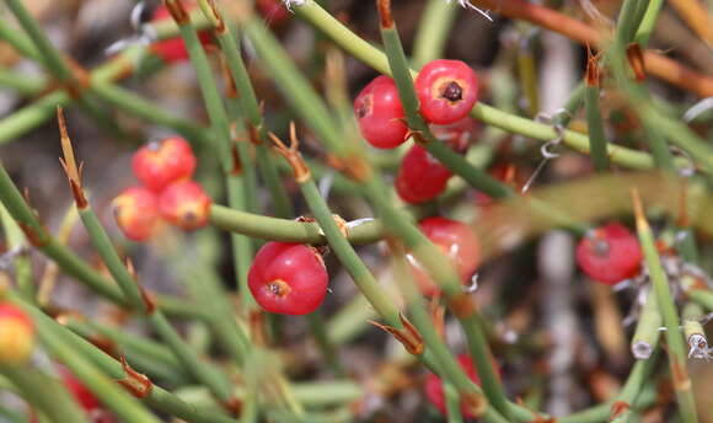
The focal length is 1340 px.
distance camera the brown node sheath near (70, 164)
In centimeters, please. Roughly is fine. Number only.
11
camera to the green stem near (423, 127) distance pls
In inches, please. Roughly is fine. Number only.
5
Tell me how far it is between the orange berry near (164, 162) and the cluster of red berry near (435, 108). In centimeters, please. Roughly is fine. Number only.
3
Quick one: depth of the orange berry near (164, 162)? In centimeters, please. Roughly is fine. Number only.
14
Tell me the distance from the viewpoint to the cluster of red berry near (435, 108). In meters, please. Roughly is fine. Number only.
0.12
